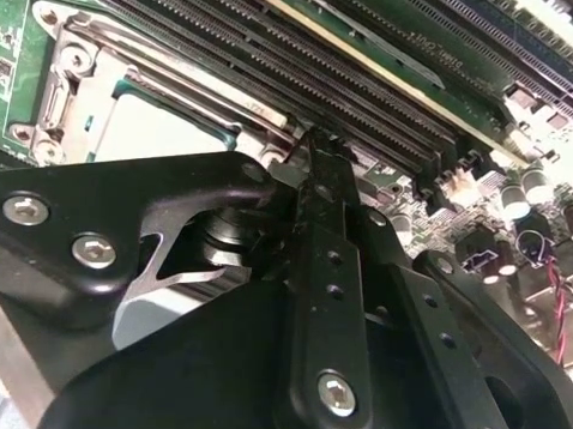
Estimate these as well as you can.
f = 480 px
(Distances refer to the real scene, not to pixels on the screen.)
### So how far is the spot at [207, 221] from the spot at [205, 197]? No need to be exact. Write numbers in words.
Thirteen millimetres

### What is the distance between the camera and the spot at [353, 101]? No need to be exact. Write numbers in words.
One hundred forty-four millimetres

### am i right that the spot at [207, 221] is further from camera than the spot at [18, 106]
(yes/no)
No

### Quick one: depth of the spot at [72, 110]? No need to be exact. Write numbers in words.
One hundred fifty-six millimetres

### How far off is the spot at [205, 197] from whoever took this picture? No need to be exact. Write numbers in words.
Ninety-six millimetres

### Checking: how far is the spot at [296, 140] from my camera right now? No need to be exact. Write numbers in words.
One hundred fifty-eight millimetres

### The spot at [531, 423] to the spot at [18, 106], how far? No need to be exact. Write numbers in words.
One hundred seventy-eight millimetres

